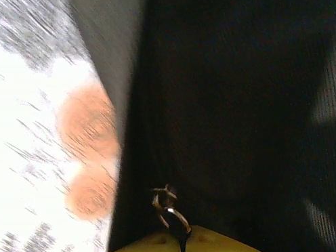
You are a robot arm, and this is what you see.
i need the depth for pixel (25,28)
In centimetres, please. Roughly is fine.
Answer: 12
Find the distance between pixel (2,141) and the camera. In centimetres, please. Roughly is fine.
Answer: 13
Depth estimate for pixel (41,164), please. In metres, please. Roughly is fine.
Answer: 0.13
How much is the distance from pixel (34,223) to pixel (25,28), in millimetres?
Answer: 96
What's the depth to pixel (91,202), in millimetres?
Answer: 147
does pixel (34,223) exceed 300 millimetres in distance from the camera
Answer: nope
